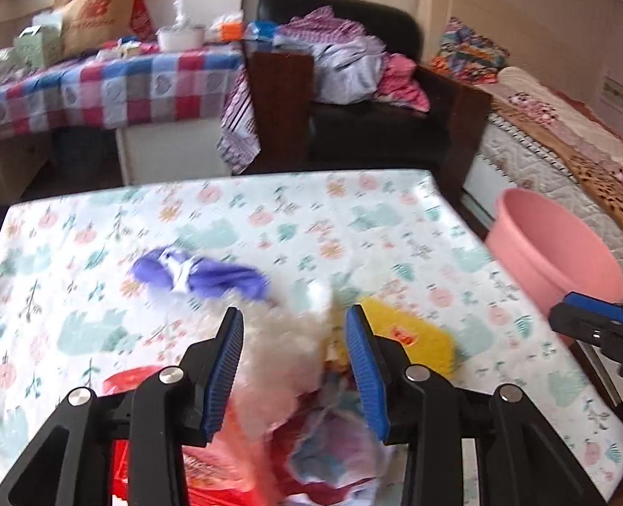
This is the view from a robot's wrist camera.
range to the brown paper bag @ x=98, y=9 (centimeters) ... 70.4
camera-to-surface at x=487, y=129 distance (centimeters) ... 107.8
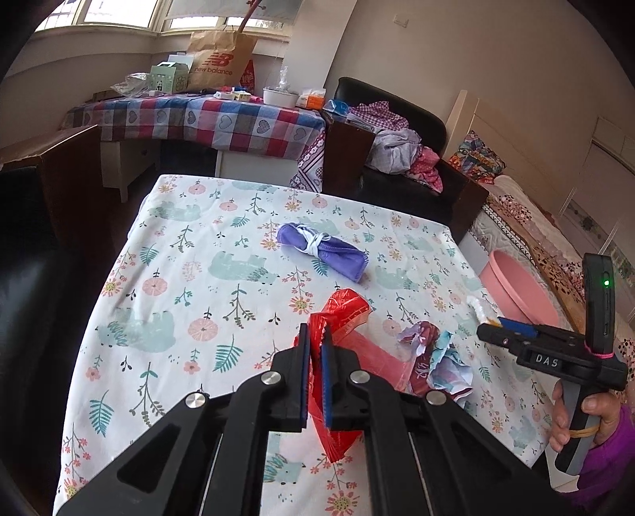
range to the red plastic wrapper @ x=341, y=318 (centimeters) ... 13.4
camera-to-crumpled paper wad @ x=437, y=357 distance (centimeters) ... 18.6
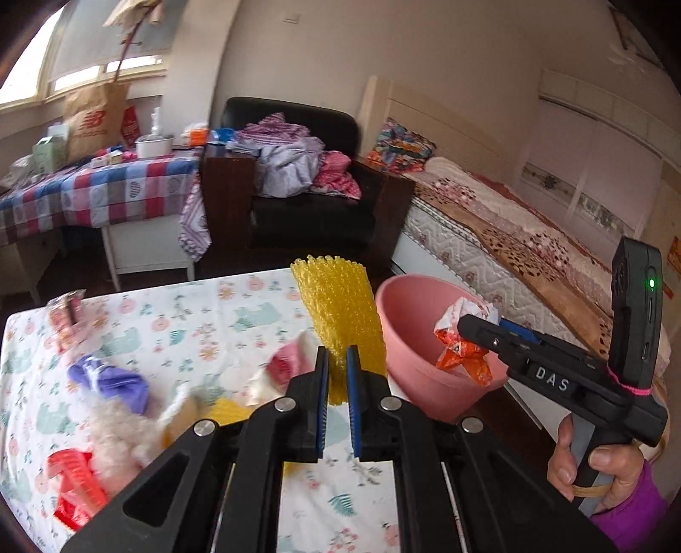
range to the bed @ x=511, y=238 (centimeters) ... 94.7
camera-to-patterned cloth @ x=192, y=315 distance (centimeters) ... 28.4
